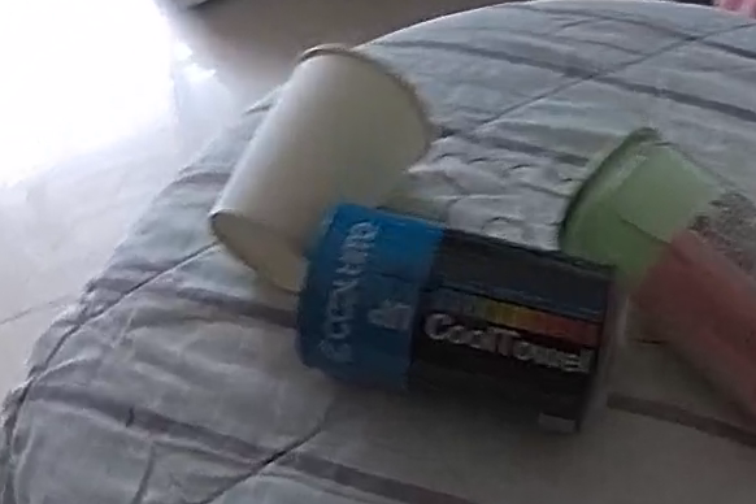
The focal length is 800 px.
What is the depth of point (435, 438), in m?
0.309
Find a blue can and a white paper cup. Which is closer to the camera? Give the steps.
Blue can: pixel (404, 305), depth ≈ 27.4 cm
White paper cup: pixel (339, 135), depth ≈ 31.4 cm
Comparison: 27.4 < 31.4
Closer: blue can
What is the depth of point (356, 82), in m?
0.317
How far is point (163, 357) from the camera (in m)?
0.317
